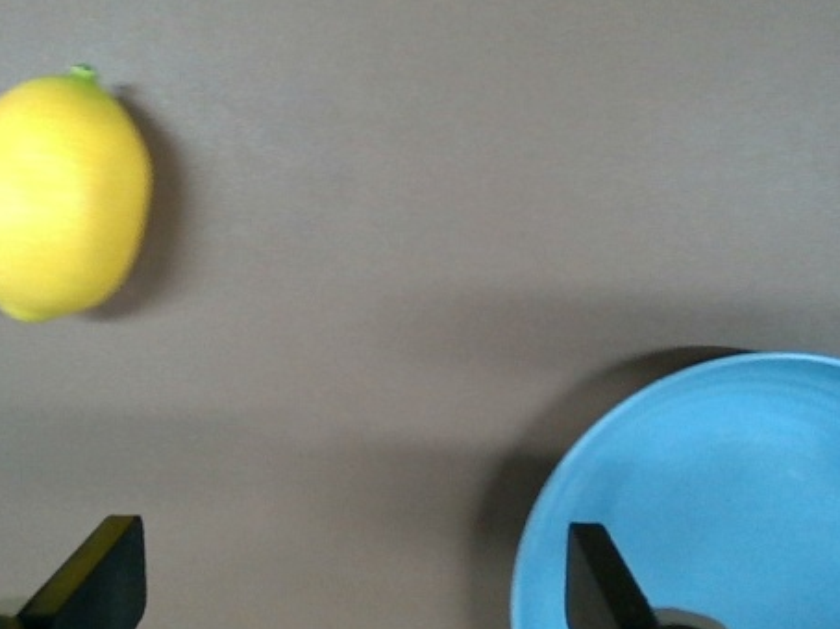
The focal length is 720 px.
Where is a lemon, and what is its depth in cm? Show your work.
Position in the image: (49, 197)
Edge pixels: (14, 86), (80, 311)
Size in pixels = √((80 − 14)² + (311 − 86)²) = 234 px
Actual size ≈ 7.7 cm
Depth = focal length × actual size / size in pixels = 720 × 7.7 / 234 = 23.7 cm
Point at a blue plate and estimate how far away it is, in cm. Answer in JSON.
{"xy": [785, 483], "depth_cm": 29.3}
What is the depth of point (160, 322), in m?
0.293
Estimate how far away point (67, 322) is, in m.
0.293
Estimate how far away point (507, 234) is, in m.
0.291
